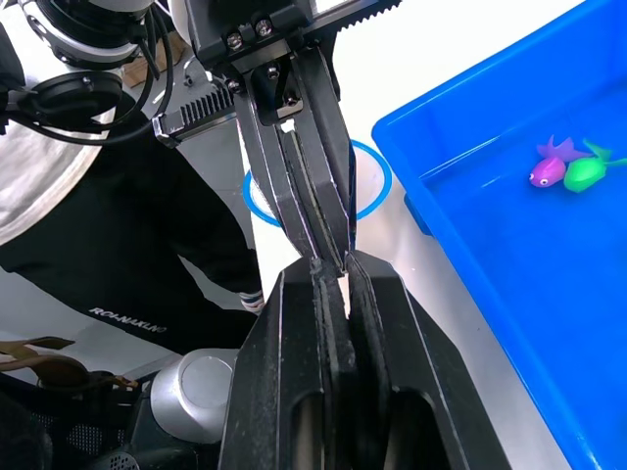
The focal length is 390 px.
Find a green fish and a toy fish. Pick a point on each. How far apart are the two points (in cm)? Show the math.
Green fish: at (584, 171), depth: about 23.0 cm
Toy fish: at (550, 171), depth: about 23.9 cm
Gap in the image plane: about 1.6 cm
Depth gap = 23.9 - 23.0 = 0.9 cm
Straight-line distance = sqrt(gap in the image plane^2 + depth gap^2) = sqrt(1.6^2 + 0.9^2) = 1.8 cm
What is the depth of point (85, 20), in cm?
23.1
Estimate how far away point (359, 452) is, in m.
0.063
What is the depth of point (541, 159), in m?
0.258
